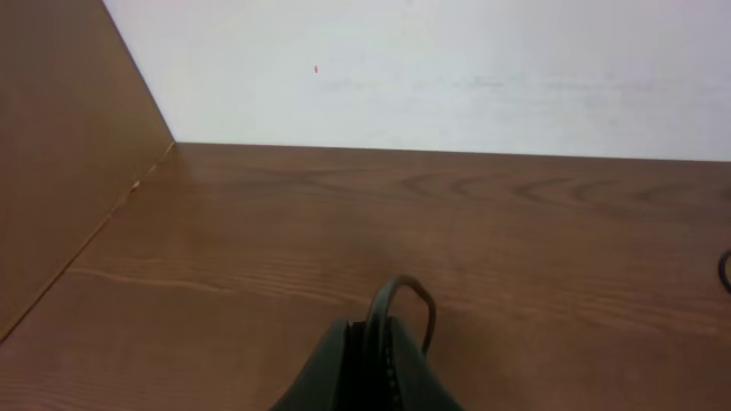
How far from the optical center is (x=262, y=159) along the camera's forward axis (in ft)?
2.474

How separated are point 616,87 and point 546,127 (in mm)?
118

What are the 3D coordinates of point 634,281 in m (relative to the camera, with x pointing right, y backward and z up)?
(0.366, -0.505, -0.104)

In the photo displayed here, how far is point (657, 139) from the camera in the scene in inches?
25.53

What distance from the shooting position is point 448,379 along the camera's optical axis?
1.416ft

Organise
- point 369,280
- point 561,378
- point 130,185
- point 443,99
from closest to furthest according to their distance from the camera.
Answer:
1. point 561,378
2. point 369,280
3. point 443,99
4. point 130,185

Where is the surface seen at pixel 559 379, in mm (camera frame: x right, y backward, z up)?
(220, -423, -200)

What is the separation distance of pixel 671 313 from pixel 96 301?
786mm

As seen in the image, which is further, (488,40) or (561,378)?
(488,40)

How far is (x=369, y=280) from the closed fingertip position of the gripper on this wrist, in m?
0.444

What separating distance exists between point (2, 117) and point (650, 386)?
0.867 meters

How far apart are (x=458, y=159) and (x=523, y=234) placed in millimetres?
205

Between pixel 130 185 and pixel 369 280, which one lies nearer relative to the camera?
pixel 369 280

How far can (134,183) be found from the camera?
2.321 ft

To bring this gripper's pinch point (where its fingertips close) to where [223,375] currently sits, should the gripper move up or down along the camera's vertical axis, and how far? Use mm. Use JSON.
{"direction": "down", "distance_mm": 174}

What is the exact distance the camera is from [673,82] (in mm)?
578

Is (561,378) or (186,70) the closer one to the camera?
(561,378)

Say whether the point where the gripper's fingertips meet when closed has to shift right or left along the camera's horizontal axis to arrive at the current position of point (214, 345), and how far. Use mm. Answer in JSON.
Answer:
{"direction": "left", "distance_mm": 198}

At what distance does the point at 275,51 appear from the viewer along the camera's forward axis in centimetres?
64.1

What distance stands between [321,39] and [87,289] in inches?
21.01

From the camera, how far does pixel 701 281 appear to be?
49.8 centimetres

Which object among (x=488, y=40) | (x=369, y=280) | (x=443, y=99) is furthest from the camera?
(x=443, y=99)

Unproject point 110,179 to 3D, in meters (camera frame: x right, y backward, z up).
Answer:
(-0.459, -0.654, 0.046)

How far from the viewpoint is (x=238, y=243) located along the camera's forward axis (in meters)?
0.599

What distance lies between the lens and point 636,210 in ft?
1.948

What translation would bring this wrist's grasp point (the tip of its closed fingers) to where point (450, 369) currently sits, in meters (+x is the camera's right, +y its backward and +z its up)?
(0.099, -0.343, -0.160)

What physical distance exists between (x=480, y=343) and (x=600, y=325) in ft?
0.509
